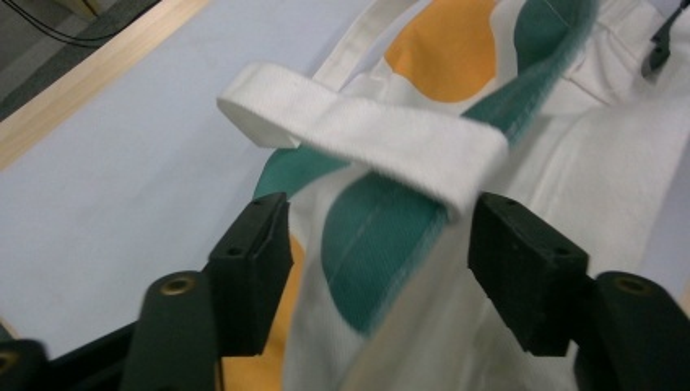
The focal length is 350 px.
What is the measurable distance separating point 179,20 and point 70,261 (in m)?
0.26

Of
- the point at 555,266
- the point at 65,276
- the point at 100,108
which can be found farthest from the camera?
the point at 100,108

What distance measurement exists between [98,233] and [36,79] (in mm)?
1221

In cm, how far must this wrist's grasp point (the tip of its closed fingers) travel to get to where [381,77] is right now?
22.1

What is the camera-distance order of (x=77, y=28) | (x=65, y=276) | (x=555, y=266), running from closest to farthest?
(x=555, y=266), (x=65, y=276), (x=77, y=28)

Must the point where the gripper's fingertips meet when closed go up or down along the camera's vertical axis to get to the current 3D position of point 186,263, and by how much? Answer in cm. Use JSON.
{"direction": "down", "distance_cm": 4.8}

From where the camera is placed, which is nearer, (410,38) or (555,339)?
(555,339)

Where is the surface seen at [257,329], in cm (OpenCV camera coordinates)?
(-1.9, 3.1, 7.9)

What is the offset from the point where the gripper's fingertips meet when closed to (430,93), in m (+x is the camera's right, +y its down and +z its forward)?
(0.062, -0.091, 0.181)

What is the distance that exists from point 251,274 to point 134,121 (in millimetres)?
317

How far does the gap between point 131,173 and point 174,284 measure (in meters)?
0.28

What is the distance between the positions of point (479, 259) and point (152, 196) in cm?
28.2

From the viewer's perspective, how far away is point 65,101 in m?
0.35

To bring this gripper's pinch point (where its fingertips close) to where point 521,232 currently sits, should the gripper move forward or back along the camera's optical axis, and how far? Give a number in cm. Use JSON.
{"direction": "back", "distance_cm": 3.0}

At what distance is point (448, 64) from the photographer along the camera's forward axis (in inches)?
11.20

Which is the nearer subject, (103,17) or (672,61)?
(672,61)

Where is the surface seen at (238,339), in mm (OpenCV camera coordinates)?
(-23, 32, 79)

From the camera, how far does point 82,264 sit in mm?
280

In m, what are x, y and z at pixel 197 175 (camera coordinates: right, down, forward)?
(-0.127, -0.017, 0.305)

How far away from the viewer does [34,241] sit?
28.7cm

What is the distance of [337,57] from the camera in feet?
1.08

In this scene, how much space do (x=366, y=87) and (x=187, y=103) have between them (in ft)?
0.56

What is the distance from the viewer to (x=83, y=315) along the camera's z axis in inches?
10.49

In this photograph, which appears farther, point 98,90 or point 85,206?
point 98,90

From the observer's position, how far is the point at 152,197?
299 mm

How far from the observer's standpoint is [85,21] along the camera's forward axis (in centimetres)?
120.2

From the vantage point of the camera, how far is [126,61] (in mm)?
363
